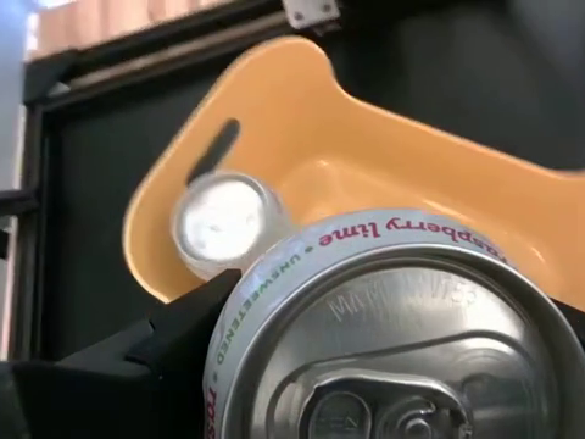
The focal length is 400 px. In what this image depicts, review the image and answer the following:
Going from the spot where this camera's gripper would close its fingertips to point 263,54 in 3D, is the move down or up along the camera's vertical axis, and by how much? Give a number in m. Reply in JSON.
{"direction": "up", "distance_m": 0.129}

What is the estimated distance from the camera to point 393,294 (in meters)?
0.062

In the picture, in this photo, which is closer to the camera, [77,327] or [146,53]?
[77,327]

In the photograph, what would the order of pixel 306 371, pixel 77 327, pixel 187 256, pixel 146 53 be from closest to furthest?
pixel 306 371, pixel 187 256, pixel 77 327, pixel 146 53

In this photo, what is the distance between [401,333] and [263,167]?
0.270m

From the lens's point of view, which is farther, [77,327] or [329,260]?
[77,327]

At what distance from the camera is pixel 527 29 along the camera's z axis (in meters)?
0.368

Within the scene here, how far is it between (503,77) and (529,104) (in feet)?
0.121

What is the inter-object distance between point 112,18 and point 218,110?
0.339m

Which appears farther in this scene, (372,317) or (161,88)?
(161,88)

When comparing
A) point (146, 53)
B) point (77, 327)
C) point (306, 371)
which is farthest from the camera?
point (146, 53)

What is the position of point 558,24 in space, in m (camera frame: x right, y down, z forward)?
(0.260, -0.191, 0.363)

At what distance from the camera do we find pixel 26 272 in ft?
1.223

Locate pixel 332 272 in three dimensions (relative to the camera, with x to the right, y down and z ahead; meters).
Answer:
(0.006, 0.008, 0.062)

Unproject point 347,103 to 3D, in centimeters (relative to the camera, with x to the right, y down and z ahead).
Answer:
(4.1, -8.5, 28.9)

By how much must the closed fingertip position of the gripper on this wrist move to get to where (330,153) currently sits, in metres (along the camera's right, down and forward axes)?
(0.014, -0.077, 0.232)

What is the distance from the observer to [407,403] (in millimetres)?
60

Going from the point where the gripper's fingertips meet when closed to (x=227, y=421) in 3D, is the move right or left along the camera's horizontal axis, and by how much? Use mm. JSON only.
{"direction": "left", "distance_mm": 30}

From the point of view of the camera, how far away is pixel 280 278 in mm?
67

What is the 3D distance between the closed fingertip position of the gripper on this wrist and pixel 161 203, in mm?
154

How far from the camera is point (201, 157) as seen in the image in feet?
0.817

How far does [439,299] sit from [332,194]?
27.5cm

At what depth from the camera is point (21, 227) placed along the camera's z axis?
15.43 inches

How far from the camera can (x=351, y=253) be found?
63 millimetres

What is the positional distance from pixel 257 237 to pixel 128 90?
1.052 ft

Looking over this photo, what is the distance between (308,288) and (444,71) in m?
0.375

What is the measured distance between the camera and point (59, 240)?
395 mm
